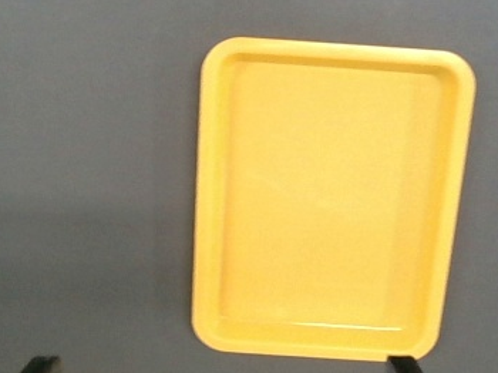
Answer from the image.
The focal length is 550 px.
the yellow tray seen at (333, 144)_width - 26.5 centimeters
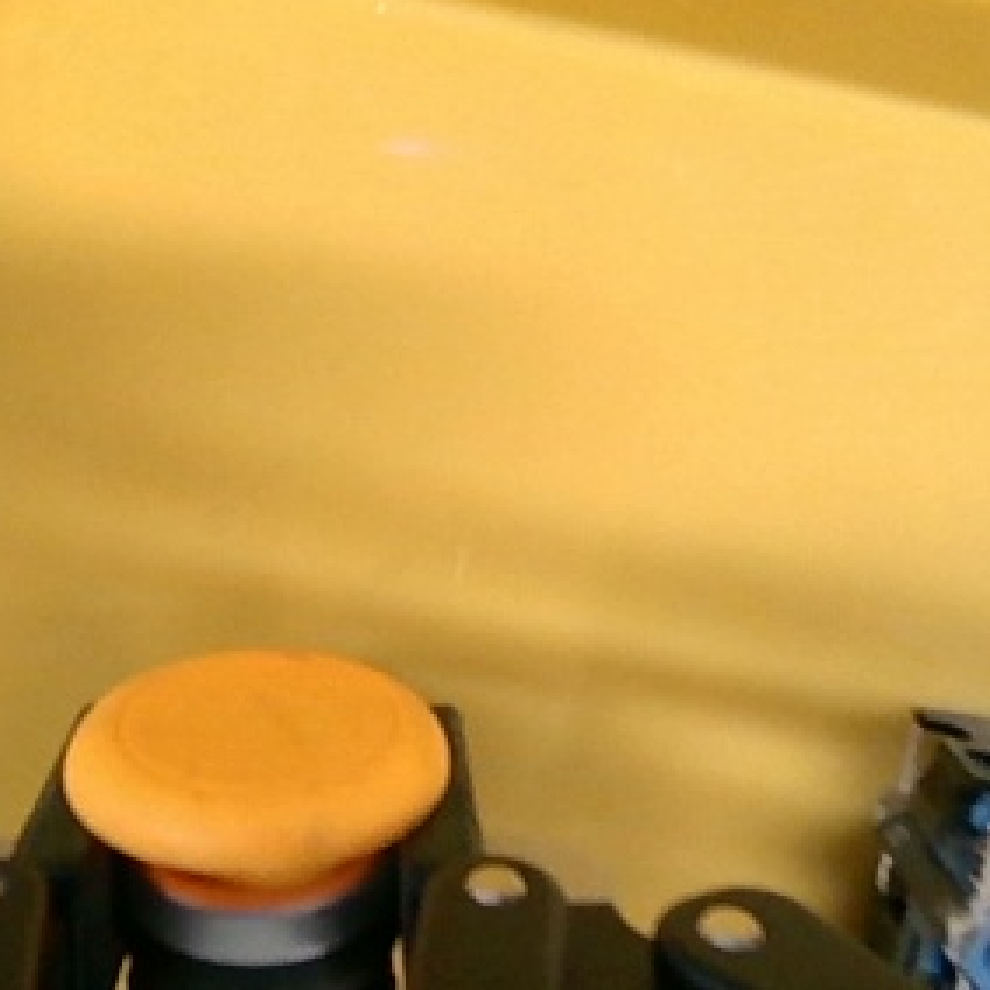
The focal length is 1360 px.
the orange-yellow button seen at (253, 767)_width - 3.7 centimeters
